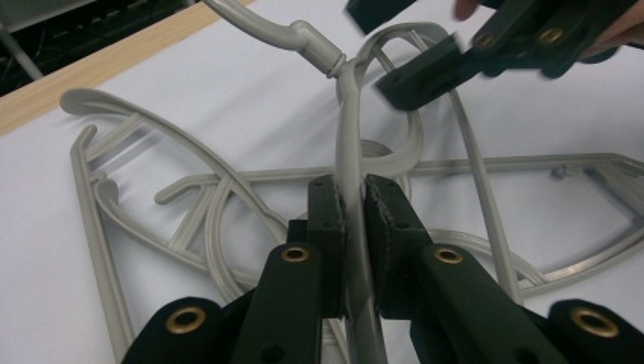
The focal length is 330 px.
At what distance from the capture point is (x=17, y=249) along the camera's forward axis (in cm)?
21.0

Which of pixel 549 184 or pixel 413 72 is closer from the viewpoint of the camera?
pixel 413 72

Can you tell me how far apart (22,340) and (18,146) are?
0.164m

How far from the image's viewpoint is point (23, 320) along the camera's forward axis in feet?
0.606

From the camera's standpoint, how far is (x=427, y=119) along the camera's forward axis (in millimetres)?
283

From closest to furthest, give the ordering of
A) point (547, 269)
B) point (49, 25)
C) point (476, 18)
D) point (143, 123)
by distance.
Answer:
1. point (547, 269)
2. point (143, 123)
3. point (476, 18)
4. point (49, 25)

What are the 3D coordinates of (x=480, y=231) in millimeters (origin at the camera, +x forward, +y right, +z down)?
(219, 106, 33)

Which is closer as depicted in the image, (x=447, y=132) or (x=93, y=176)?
(x=93, y=176)

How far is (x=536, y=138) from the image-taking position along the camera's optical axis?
269mm

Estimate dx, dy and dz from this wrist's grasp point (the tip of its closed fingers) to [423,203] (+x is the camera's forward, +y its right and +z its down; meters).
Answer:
(0.119, 0.061, 0.008)

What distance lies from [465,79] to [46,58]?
196.7 cm

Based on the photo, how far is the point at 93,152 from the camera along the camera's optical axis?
254 millimetres

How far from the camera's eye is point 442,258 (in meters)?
0.068

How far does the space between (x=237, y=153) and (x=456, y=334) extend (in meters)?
0.230

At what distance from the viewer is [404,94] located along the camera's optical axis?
0.148 metres

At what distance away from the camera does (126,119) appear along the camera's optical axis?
284 mm

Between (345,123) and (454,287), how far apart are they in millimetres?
67

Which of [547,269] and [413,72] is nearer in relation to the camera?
[413,72]

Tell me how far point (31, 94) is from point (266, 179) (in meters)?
0.291

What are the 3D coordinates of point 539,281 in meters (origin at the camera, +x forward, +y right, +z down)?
(0.197, 0.131, 0.060)

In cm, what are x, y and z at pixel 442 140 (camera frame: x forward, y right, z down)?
(26.9, 9.8, -3.4)

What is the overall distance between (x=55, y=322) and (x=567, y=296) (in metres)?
0.295

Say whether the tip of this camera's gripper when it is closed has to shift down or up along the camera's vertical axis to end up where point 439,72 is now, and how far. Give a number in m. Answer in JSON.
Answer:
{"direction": "up", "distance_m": 0.054}

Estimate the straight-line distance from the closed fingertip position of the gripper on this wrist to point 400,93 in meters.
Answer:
0.062

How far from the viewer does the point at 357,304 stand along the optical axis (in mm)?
83

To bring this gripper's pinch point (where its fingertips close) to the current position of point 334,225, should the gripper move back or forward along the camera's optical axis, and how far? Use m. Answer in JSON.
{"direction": "back", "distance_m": 0.038}

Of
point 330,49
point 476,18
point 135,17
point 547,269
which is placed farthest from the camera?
point 135,17
